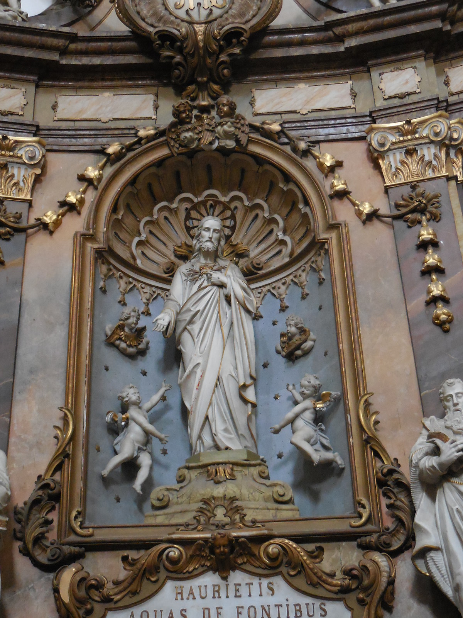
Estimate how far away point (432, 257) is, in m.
7.166
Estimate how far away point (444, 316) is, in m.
6.938
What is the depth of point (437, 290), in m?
6.450
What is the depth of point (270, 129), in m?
7.825
